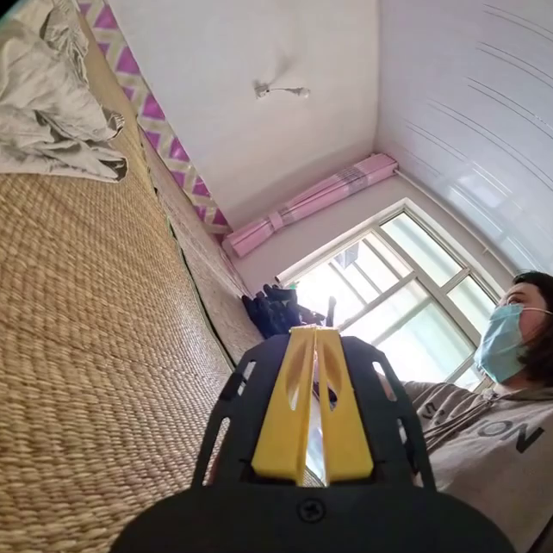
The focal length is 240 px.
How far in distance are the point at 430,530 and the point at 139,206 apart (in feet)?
2.229

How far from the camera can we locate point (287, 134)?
2.568m

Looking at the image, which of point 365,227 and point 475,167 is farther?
point 365,227

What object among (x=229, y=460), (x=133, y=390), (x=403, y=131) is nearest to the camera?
(x=229, y=460)

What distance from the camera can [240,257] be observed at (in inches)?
117.03

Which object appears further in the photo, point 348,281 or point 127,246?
point 348,281

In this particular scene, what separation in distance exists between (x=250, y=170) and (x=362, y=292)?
6.228 ft

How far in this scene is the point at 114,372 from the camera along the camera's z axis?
17.8 centimetres

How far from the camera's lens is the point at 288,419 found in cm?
7.0

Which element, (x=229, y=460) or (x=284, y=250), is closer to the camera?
(x=229, y=460)

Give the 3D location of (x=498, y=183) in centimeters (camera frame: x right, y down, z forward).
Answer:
(216.4, -109.4, 174.8)

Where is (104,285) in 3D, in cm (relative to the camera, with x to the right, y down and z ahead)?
(-19.9, 0.1, 24.8)

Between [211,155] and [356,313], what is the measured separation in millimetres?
2257

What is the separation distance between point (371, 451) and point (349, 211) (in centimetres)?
321.7

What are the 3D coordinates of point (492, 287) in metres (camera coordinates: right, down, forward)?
(2.507, 0.004, 2.139)

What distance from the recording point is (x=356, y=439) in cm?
5.9

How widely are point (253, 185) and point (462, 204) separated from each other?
8.337 ft

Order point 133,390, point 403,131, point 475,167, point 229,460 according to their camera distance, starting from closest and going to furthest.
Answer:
point 229,460 → point 133,390 → point 475,167 → point 403,131

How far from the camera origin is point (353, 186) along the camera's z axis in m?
3.048

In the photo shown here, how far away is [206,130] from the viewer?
2122mm

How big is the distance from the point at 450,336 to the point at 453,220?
1549 millimetres

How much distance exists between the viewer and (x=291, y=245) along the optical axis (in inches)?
115.33

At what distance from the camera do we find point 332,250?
295.3cm
